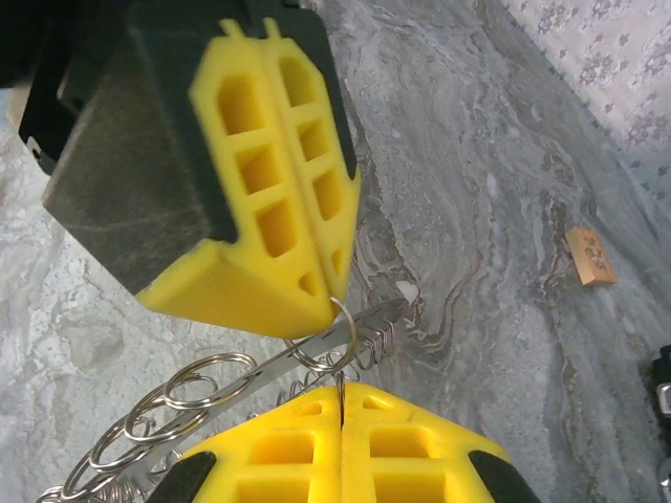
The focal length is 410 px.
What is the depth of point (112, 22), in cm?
6.4
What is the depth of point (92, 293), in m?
0.252
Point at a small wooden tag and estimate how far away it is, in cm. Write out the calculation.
Location: (594, 269)
Endpoints: (579, 228), (600, 283)
Span in pixels = sqrt((600 - 579)^2 + (283 - 228)^2) = 59 px
Actual span ≈ 6.0 cm
Distance = focal length * actual span / span in pixels = 410 * 6.0 / 59 = 41.7 cm
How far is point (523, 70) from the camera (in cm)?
58.5
